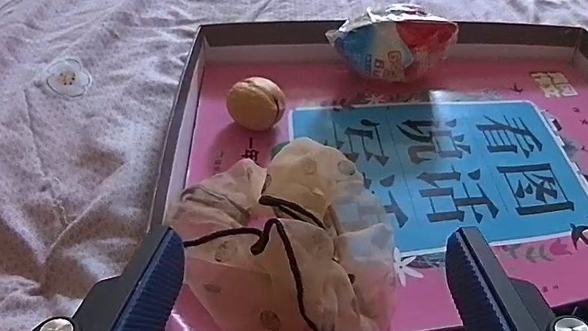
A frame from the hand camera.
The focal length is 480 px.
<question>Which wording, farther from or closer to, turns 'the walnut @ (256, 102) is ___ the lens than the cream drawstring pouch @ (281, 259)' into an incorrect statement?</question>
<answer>closer to</answer>
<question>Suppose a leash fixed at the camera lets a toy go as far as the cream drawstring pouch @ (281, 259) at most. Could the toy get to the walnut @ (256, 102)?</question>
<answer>no</answer>
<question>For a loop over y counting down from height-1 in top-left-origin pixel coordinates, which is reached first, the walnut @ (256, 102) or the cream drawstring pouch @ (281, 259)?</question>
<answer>the cream drawstring pouch</answer>
